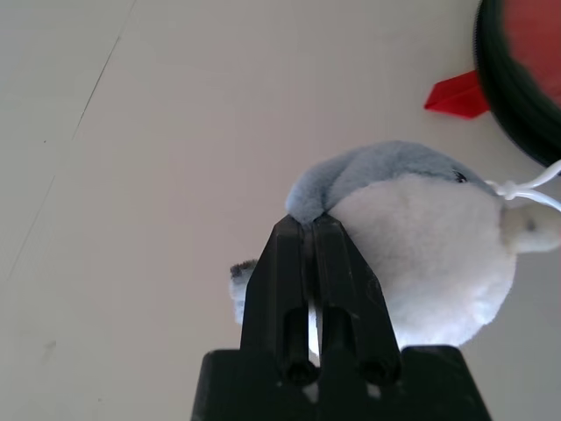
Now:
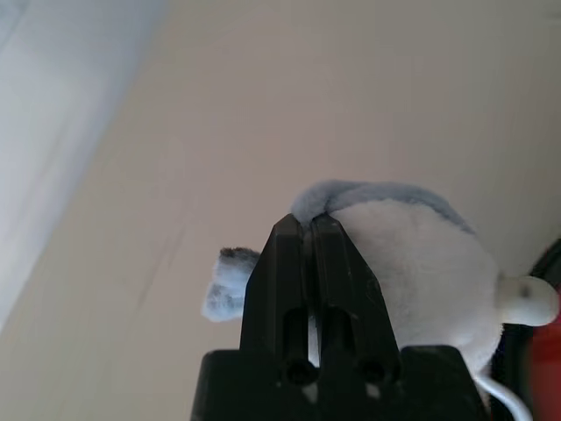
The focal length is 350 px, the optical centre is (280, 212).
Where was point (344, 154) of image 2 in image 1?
out of view
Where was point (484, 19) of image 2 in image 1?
out of view
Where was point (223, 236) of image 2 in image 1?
[193, 20]
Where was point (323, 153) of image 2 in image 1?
out of view
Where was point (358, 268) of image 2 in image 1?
on the gripper
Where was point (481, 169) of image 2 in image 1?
out of view
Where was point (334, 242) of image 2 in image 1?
on the gripper
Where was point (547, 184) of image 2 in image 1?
out of view
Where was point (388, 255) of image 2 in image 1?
moved
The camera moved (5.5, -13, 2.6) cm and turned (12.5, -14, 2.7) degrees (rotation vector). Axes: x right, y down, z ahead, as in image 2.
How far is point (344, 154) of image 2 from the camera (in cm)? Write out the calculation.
Same point in image 1: out of view, so can't triangulate
Depth by eye ≈ 29.1 cm
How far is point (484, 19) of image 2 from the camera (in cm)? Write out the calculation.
Same point in image 1: out of view, so can't triangulate
Depth by eye ≈ 25.4 cm
